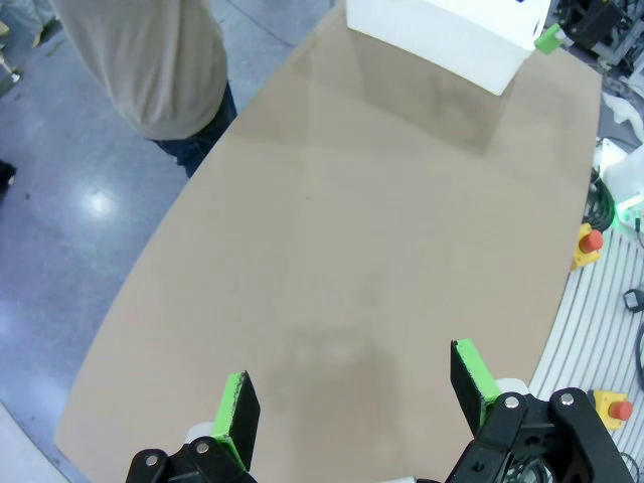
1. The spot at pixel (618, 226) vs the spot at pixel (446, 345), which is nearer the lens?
The spot at pixel (446, 345)
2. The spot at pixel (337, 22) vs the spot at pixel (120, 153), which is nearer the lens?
The spot at pixel (337, 22)
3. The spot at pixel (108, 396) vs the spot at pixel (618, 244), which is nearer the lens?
The spot at pixel (108, 396)
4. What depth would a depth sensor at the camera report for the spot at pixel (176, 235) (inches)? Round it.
20 inches
